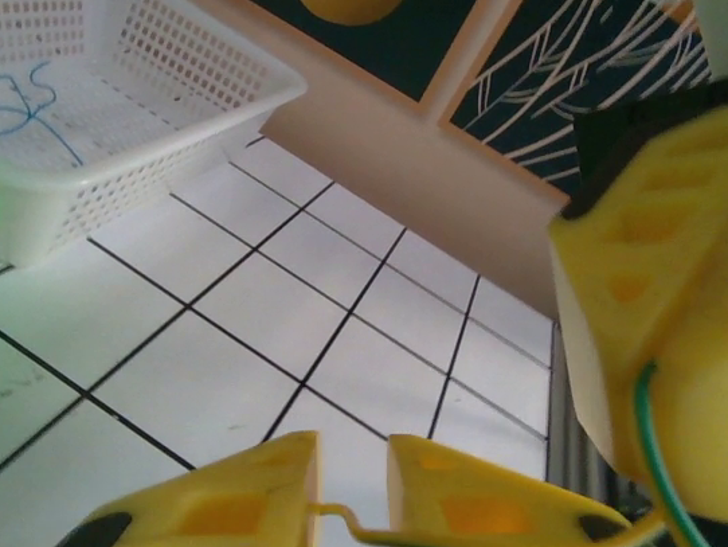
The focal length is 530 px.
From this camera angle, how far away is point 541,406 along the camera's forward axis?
487mm

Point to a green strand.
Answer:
(645, 432)

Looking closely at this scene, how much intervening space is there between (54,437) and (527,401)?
1.232 ft

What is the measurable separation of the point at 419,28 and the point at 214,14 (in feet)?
0.862

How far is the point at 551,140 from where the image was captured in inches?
23.46

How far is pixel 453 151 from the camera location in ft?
2.077

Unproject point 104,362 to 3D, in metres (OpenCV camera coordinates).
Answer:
(-0.158, 0.054, 0.317)

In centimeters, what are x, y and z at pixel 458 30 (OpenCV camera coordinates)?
(10.3, -26.5, 57.7)

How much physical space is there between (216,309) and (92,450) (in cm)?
13.8

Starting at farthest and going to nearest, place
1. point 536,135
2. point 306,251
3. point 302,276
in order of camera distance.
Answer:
point 536,135, point 306,251, point 302,276

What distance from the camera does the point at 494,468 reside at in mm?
78

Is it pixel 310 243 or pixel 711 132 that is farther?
pixel 310 243

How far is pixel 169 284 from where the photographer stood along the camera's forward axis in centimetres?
38.7

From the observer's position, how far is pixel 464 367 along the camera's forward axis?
0.478 meters

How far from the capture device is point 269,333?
397 mm

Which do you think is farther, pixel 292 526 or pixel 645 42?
pixel 645 42

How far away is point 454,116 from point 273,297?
1.078ft

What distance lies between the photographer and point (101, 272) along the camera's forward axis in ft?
1.197
